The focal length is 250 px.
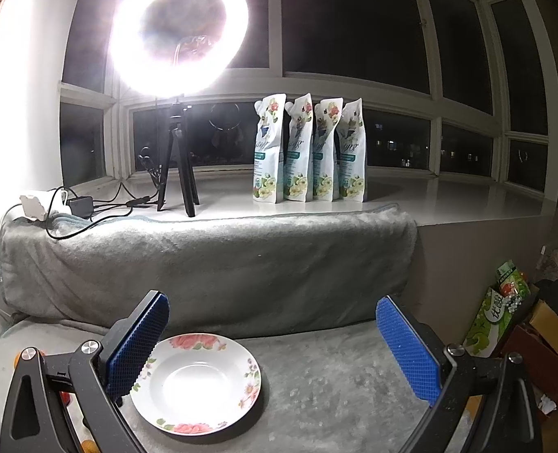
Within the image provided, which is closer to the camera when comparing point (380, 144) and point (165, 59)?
point (165, 59)

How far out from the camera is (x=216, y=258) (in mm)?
342

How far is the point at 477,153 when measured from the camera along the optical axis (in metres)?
1.23

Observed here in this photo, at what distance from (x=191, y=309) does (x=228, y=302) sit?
6.0 cm

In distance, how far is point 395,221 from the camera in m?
0.38

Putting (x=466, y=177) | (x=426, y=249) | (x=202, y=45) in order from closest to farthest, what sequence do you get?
1. (x=202, y=45)
2. (x=426, y=249)
3. (x=466, y=177)

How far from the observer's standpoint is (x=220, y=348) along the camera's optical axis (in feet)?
1.12

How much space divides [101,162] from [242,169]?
657 mm

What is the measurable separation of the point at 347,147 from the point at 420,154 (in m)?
0.97

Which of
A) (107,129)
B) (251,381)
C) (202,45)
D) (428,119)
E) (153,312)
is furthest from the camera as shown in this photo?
(428,119)

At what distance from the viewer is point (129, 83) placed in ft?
1.14

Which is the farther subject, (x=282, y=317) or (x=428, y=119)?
(x=428, y=119)

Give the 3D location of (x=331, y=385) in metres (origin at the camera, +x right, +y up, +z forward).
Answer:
(0.075, -0.223, 0.296)

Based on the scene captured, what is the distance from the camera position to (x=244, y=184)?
76.1 centimetres

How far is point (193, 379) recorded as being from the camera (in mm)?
296

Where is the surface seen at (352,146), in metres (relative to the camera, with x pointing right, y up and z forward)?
(0.161, 0.175, 0.512)

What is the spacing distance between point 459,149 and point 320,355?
4.913 ft

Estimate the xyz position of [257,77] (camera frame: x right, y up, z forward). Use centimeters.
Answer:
(-8.5, 63.5, 93.3)

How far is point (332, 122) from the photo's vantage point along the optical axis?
48.8 centimetres

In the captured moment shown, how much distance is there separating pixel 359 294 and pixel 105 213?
509mm

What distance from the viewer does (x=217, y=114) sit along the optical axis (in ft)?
3.34

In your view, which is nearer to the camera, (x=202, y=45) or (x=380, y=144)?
(x=202, y=45)

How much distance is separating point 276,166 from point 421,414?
49.4cm
